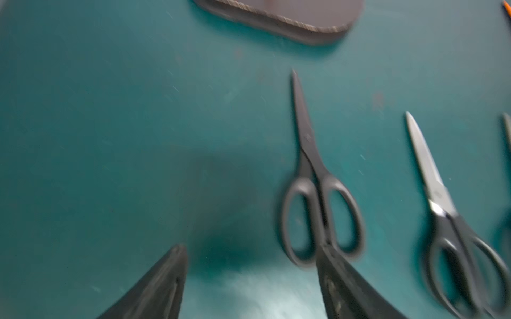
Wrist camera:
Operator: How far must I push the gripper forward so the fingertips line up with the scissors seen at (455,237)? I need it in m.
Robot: Close to 0.04 m.
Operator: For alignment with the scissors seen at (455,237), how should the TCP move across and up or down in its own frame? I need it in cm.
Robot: To line the gripper up with the scissors seen at (455,237) in its own frame, it should move 17 cm right and 4 cm down.
